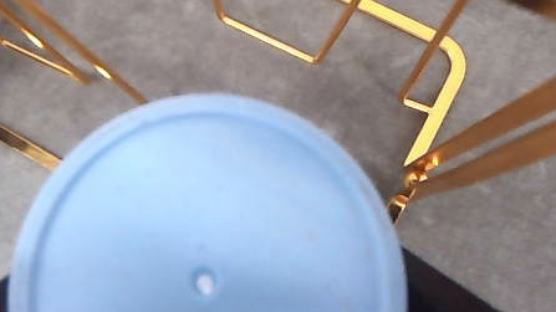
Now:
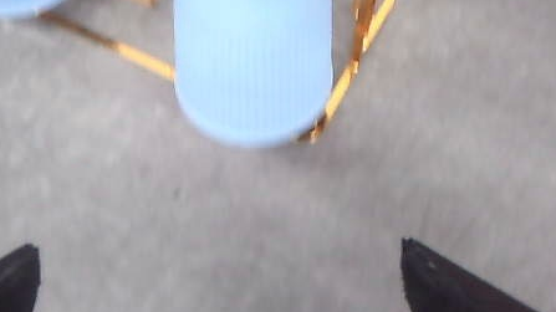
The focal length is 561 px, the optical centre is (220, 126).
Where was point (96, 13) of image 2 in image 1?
[3, 88]
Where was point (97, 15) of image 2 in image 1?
[6, 93]
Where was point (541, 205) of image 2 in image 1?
out of view
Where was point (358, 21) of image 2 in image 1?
[419, 182]
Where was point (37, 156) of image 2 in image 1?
out of view
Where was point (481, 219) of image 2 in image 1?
out of view
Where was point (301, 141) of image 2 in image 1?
out of view
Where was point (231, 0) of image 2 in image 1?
out of view
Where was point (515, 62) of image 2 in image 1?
out of view
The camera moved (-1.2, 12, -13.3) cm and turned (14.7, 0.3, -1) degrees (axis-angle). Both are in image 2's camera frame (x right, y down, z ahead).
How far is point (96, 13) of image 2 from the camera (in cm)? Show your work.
Same point in image 1: (3, 88)
Lens distortion: small
Corrected for the turn = (3, 88) rotated by (-14.7, -0.3, 1) degrees = (-4, 229)
Shift in y = 229 - 13 = 216 px
Pixels from centre = 229 - 126 = 103 px
Depth = (focal length × move down - pixels from centre × move ahead) / shift = (561 × 12 - 103 × (-13.3)) / 216 = (6732 - (-1369.9)) / 216 = 8101.9 / 216 = 37.5 cm
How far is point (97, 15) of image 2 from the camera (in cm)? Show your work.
Same point in image 1: (6, 93)
Lens distortion: small
Corrected for the turn = (6, 93) rotated by (-14.7, -0.3, 1) degrees = (-2, 235)
Shift in y = 235 - 15 = 220 px
Pixels from centre = 235 - 126 = 109 px
Depth = (focal length × move down - pixels from centre × move ahead) / shift = (561 × 12 - 109 × (-13.3)) / 220 = (6732 - (-1449.7)) / 220 = 8181.7 / 220 = 37.2 cm
